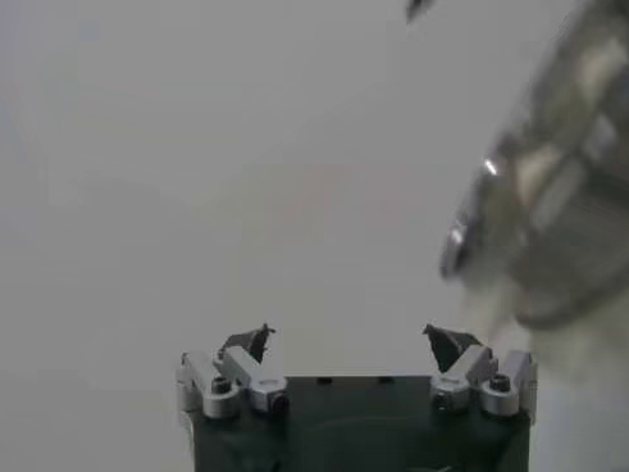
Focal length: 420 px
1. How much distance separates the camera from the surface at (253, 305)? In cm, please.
Maybe 62.5 cm.
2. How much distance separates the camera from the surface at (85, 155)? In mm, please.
Maybe 647 mm.
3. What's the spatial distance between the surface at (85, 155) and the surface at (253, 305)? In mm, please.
Estimated: 342 mm.
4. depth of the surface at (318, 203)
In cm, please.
60.1 cm.
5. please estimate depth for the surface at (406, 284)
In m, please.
The depth is 0.579 m.
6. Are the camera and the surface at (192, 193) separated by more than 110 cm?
No.
